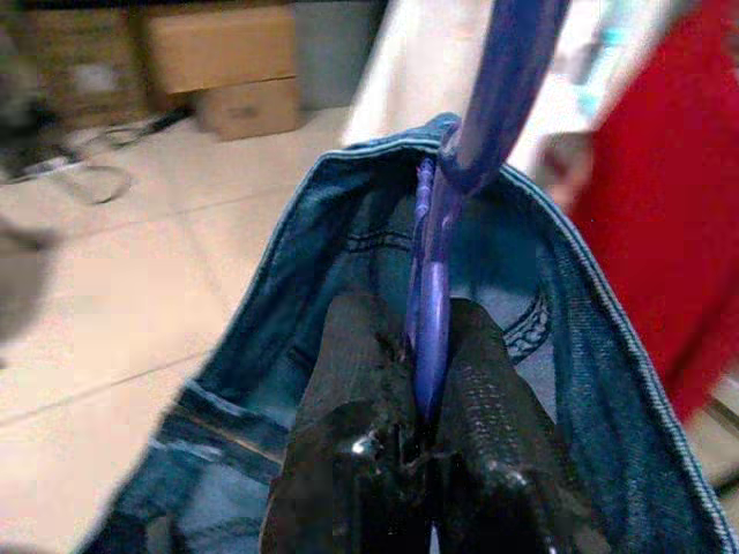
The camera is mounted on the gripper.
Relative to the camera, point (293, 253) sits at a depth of 15.1 cm.
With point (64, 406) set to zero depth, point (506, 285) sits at -74.7 cm.
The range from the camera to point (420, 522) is 6.1 cm.
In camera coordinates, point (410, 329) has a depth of 7.8 cm.
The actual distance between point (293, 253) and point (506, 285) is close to 6.7 cm.
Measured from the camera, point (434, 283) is 7.3 cm away.
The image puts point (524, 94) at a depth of 5.8 cm.
